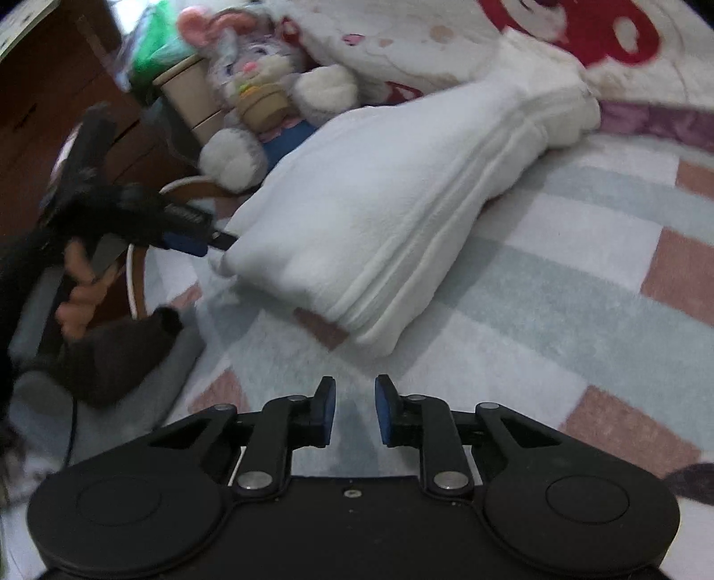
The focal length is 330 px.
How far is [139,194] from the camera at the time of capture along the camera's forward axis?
8.06 inches

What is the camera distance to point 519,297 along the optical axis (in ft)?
0.577

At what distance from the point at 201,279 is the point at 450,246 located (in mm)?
380

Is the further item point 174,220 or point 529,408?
point 174,220

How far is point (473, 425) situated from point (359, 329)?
0.083 meters

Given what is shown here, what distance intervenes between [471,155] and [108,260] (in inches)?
11.02

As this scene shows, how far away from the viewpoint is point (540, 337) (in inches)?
5.98

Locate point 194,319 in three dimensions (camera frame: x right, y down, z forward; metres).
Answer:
(-0.181, 0.016, 0.350)

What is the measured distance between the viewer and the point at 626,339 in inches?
4.84

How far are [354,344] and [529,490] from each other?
0.169 m

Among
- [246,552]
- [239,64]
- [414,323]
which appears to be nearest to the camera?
[246,552]

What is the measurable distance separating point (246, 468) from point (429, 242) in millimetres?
139

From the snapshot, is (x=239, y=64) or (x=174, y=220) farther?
(x=239, y=64)

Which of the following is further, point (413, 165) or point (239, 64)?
point (239, 64)

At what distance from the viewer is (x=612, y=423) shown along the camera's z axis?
0.104 m

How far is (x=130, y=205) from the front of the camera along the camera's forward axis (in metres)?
0.198

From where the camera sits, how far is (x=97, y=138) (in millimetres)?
182

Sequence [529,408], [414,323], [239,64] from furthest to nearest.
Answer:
1. [239,64]
2. [414,323]
3. [529,408]

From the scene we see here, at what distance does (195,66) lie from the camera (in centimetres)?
53.4

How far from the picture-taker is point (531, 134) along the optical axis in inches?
7.92

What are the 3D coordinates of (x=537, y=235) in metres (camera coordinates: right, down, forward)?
(0.126, -0.048, 0.200)

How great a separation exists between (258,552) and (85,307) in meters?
0.265

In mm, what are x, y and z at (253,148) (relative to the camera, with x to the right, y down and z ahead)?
(-170, -266, 503)
